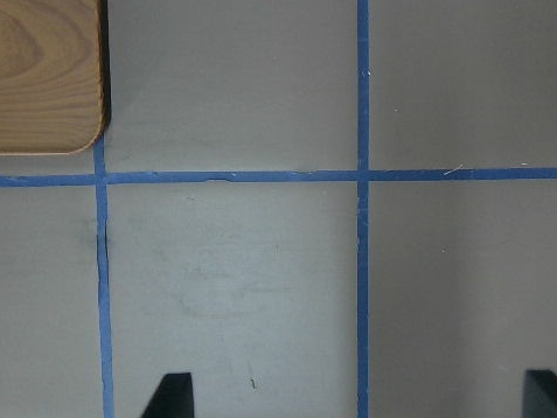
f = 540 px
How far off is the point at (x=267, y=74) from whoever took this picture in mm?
About 484mm from the camera.

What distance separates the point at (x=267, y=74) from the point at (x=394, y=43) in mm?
It's about 116mm.

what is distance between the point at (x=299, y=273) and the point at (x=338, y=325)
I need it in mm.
60mm or so.

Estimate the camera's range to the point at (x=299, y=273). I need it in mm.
Depth: 502mm.

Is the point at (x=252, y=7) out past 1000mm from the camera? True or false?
false

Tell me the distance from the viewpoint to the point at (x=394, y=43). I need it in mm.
I'd estimate 471mm.

